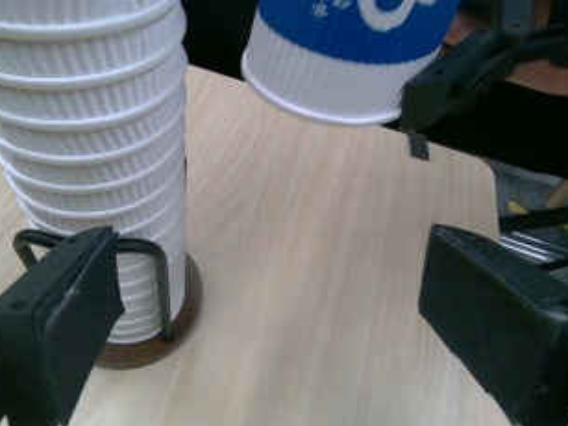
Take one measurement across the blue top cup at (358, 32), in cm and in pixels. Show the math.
Physical size: about 5.6 cm
Endpoints: (278, 32), (444, 32)
Size in the image = 444 - 278 = 166 px
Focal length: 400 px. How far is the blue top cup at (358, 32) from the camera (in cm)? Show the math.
Distance = focal length * physical size / size in the image = 400 * 5.6 / 166 = 13.5 cm
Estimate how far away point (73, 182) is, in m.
0.15
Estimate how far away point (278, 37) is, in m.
0.14
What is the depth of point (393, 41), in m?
0.13
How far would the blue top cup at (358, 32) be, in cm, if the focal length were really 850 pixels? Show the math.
Distance = focal length * physical size / size in the image = 850 * 5.6 / 166 = 28.7 cm
